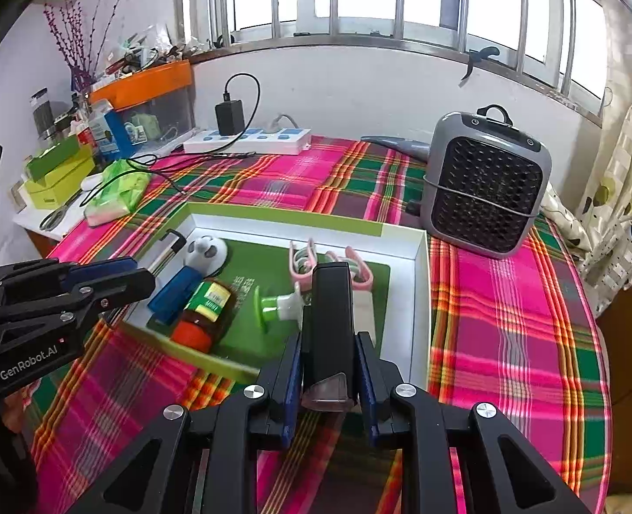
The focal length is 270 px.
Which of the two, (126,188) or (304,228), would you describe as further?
(126,188)

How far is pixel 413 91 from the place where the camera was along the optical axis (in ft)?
1.535

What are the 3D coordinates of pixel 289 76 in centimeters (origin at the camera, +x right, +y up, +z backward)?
(-6.5, 42.4, -52.1)

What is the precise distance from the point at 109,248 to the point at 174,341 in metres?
0.223

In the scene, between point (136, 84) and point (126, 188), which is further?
point (136, 84)

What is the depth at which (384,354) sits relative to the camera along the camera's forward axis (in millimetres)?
169

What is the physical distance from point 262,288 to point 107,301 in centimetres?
12.7

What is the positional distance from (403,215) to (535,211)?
14.5cm

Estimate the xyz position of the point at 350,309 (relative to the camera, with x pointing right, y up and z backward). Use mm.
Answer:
(14, -22, -109)

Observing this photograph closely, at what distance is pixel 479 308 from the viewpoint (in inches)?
7.55

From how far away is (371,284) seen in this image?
0.634ft

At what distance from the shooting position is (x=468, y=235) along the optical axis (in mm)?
225

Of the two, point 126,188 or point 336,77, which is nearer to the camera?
point 126,188

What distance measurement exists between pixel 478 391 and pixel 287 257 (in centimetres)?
19.1

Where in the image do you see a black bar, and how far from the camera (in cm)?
(330, 316), 10.8 cm

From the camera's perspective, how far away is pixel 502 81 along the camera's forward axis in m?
0.372

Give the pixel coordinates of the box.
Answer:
[419,294]

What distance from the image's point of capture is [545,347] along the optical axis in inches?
6.17

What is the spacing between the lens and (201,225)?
0.901ft
